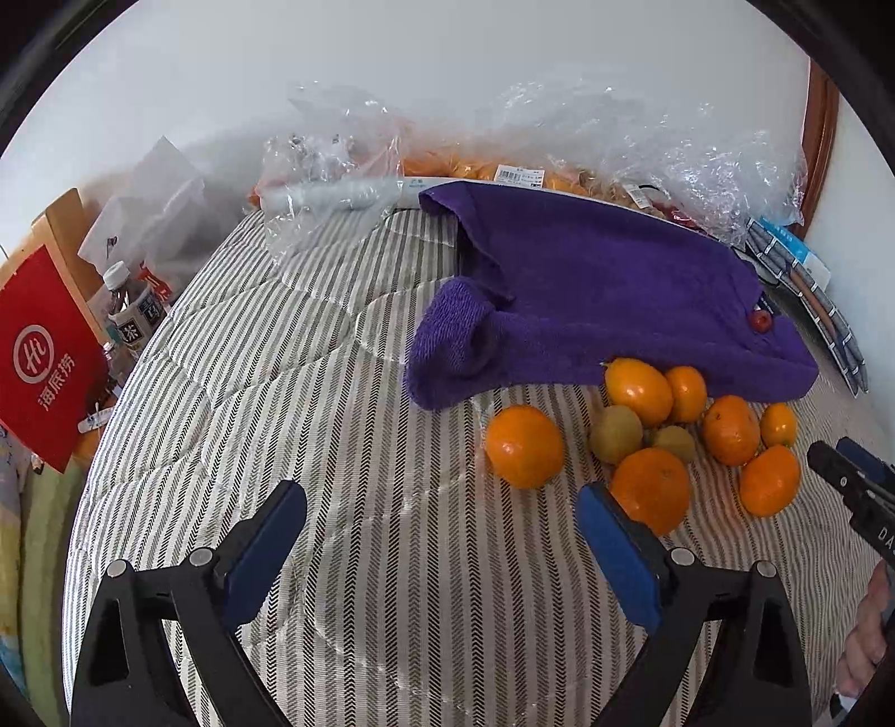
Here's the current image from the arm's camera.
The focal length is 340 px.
Query: Would the large orange near column 523, row 443 go between two walls 2 centimetres apart?
Result: no
Query: The towel near column 564, row 283 or the large orange near column 523, row 443, which one's closer?
Result: the large orange
